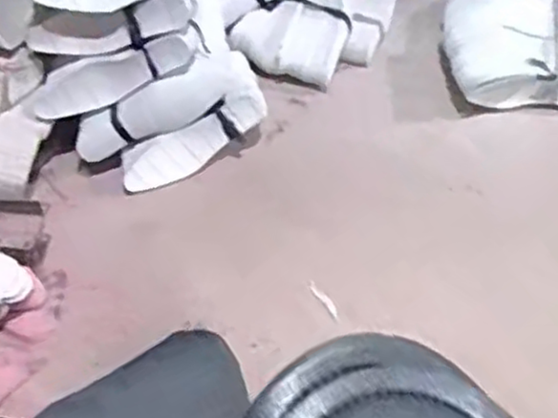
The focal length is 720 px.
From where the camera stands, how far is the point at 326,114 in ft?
4.54

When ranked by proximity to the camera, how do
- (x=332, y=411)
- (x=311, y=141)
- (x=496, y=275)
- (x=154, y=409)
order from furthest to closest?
(x=311, y=141)
(x=496, y=275)
(x=154, y=409)
(x=332, y=411)

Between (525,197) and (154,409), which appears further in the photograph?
(525,197)

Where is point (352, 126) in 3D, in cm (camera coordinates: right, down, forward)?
(13.3, -15.4, 135.9)

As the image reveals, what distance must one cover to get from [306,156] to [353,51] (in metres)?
0.29

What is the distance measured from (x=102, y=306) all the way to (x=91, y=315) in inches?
0.86

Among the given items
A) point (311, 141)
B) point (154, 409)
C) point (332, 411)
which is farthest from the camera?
point (311, 141)

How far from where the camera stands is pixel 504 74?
4.631ft

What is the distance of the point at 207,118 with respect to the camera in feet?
4.11

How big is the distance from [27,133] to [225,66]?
352 millimetres

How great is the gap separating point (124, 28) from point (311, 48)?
1.413 feet

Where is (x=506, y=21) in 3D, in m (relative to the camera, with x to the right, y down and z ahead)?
(0.458, -0.382, 1.504)

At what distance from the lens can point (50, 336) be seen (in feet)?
3.52

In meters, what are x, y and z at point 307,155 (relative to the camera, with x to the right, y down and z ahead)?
(0.048, -0.099, 1.332)

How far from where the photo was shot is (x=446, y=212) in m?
1.26

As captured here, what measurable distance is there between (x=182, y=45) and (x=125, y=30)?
99 mm

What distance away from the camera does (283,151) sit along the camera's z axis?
133.8cm

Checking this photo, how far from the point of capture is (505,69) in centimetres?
142.7

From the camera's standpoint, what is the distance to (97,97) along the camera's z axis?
1205mm

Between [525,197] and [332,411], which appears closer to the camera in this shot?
[332,411]

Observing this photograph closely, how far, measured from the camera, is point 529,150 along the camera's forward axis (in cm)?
130.5

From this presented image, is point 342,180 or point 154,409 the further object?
point 342,180

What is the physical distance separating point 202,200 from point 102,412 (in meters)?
0.81
